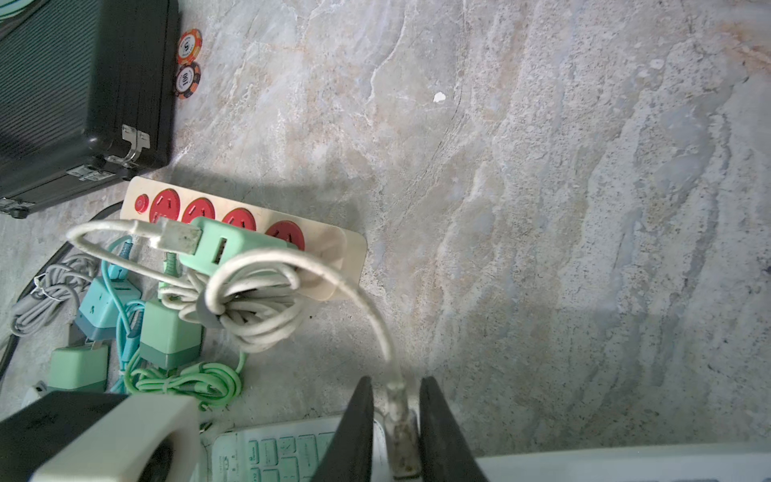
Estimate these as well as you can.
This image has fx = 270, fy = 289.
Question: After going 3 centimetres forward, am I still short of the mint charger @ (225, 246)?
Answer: yes

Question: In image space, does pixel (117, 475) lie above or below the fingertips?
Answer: below

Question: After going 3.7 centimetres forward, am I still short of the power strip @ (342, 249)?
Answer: yes

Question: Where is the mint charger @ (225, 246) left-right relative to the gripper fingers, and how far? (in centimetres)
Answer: left by 8.8 centimetres

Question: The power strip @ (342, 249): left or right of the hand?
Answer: left

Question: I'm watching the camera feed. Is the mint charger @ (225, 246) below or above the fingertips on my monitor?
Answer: above

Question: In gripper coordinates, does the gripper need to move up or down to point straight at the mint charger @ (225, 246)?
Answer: up

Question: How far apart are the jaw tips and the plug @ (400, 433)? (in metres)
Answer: approximately 0.018 metres

